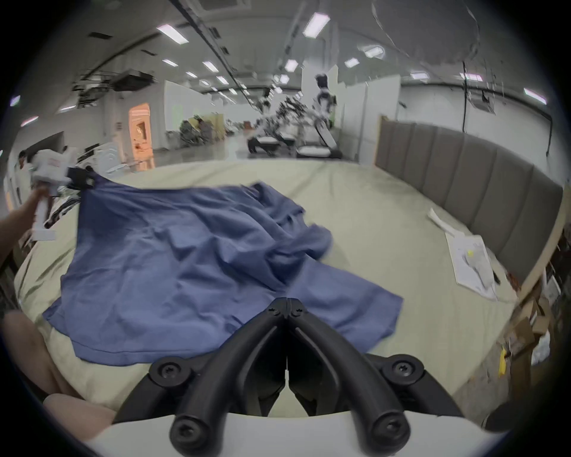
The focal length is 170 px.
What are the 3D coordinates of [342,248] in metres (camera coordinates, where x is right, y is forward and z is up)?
(0.106, 0.305, -0.037)

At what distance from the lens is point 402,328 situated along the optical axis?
0.17m

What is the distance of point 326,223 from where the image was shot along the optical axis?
0.38 meters

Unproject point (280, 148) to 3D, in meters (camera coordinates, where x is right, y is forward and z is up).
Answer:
(-0.127, 4.315, 2.189)

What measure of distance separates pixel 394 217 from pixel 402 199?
0.646ft

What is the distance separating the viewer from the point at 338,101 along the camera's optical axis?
3.46 metres

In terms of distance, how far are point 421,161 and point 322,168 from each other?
1.699 ft

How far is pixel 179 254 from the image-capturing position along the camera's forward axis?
240 mm

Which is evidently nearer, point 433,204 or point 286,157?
point 433,204

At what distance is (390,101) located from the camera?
180.5 centimetres

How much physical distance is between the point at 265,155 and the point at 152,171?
2968mm

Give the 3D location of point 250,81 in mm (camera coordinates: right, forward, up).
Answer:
(-1566, 5652, 6646)

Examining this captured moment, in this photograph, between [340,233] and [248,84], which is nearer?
[340,233]

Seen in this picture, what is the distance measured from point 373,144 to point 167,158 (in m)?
5.48

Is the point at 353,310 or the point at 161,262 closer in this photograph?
the point at 353,310

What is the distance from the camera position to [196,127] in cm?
540.6

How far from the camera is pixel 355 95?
2720 millimetres

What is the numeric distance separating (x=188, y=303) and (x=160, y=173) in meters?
0.93

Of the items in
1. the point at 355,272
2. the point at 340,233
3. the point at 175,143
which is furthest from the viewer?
the point at 175,143

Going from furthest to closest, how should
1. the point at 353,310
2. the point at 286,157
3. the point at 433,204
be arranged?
the point at 286,157 → the point at 433,204 → the point at 353,310

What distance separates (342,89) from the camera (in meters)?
3.22

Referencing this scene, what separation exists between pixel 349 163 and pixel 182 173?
98.5cm

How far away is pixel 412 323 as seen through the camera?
170 mm
